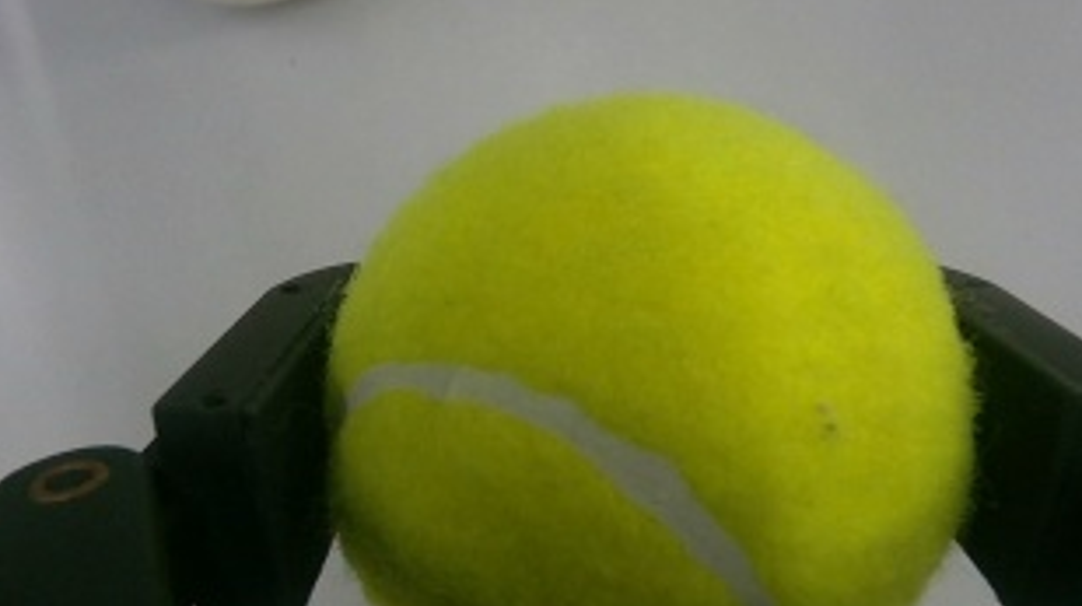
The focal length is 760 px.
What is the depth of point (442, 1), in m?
0.19
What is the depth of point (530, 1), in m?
0.19
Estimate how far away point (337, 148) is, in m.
0.19
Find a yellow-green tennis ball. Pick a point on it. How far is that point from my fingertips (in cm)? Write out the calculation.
Where the fingertips would meet: pixel (629, 373), depth: about 11.2 cm
Yellow-green tennis ball: pixel (649, 394), depth: about 6.4 cm
Ahead = object depth - fingertip depth = 6.4 - 11.2 = -4.8 cm
Right of the fingertips: about -0.2 cm
Down from the fingertips: about -0.1 cm
Straight-line distance = sqrt(ahead^2 + right^2 + down^2) = sqrt((-4.8)^2 + (-0.2)^2 + (-0.1)^2) = 4.8 cm
